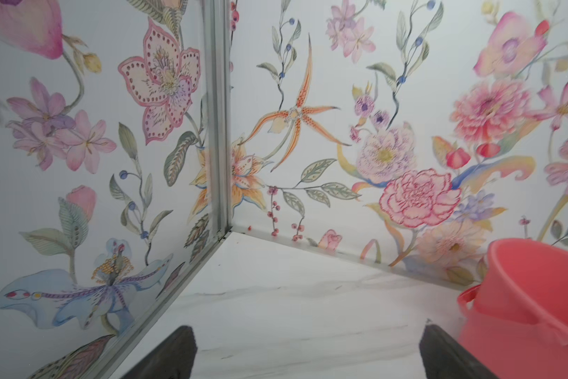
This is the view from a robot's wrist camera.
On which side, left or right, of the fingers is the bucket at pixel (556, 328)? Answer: right
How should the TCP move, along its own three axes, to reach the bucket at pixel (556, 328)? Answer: right by 24.1 cm; down by 11.6 cm; forward by 9.2 cm
